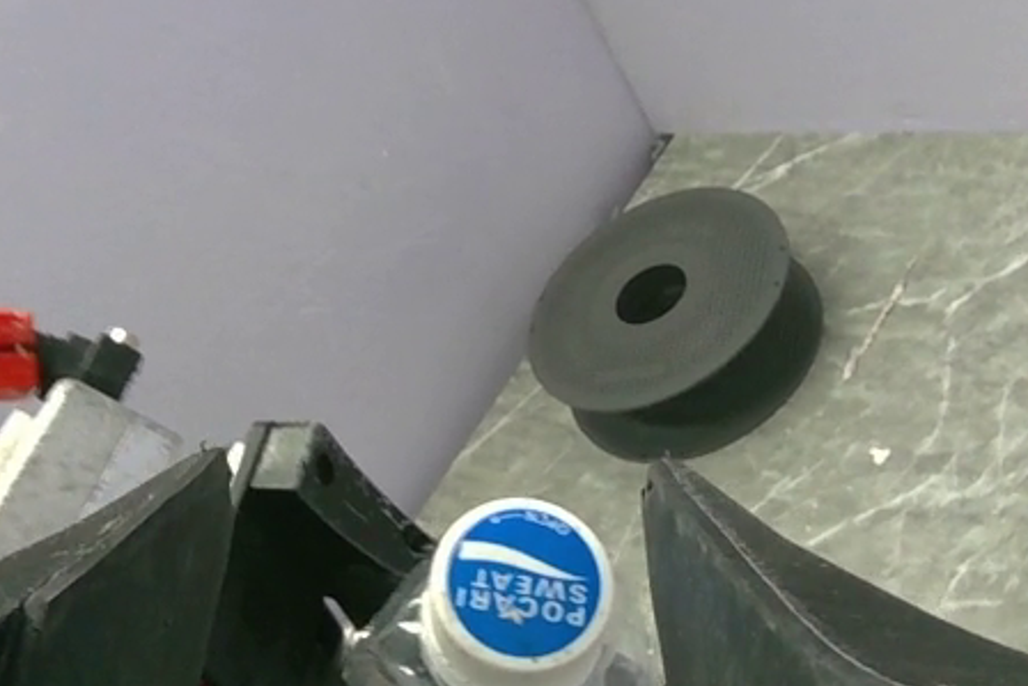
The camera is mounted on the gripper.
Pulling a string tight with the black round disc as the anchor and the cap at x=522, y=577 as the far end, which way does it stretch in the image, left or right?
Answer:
Left
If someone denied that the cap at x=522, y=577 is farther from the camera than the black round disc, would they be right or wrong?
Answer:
Right
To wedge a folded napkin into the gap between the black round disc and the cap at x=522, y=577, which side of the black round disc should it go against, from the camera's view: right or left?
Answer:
Left
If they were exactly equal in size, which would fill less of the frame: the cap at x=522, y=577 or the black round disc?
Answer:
The black round disc
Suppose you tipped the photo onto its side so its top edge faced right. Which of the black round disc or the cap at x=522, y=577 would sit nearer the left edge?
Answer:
The cap
